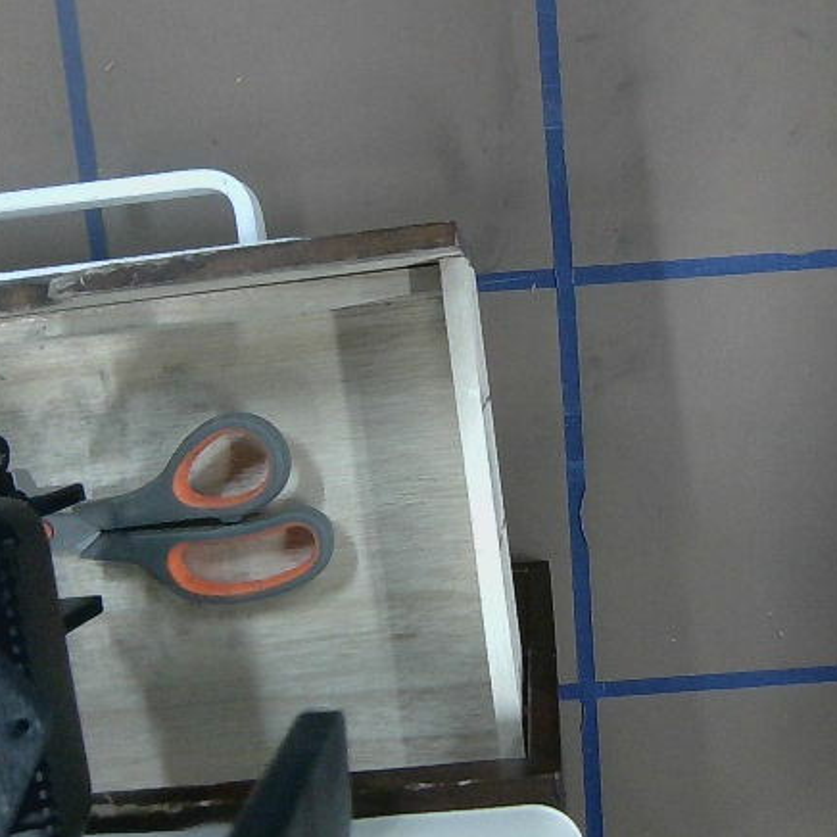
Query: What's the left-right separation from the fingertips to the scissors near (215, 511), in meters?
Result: Taken left-right from the claw, the scissors near (215, 511) is located 0.150m to the left.
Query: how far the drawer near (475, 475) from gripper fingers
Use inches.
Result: The distance separating the drawer near (475, 475) from the fingertips is 6.9in.
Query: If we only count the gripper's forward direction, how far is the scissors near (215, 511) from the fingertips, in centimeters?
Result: The along-axis distance from the fingertips to the scissors near (215, 511) works out to 21.0cm.
